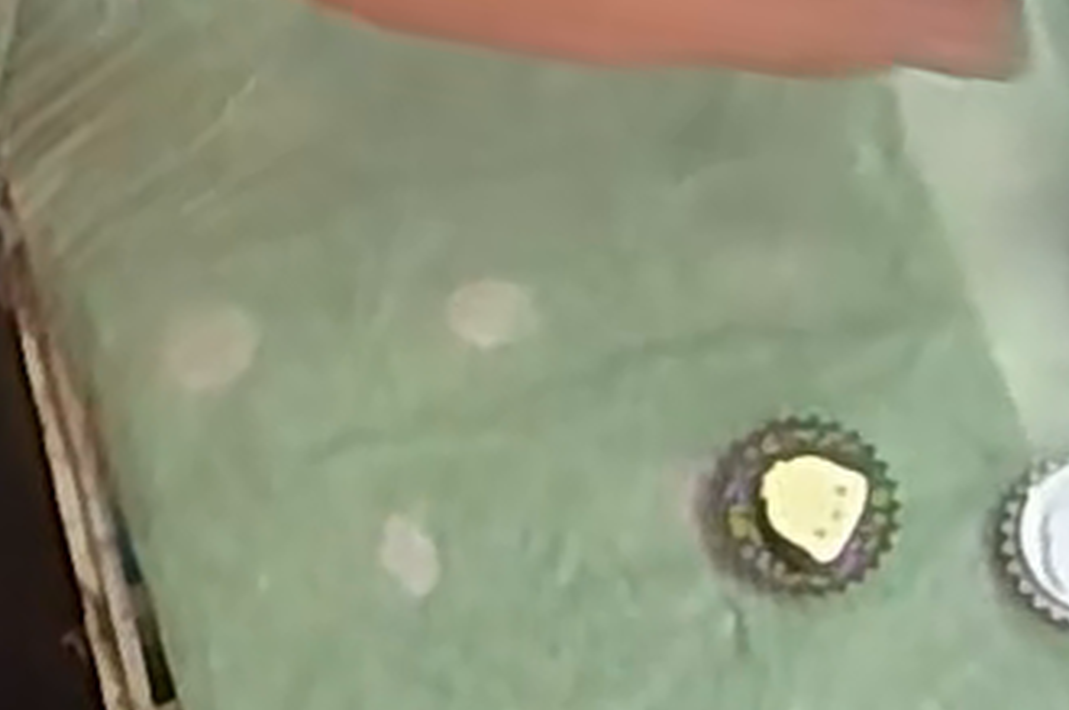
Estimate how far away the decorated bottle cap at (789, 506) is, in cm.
33.0
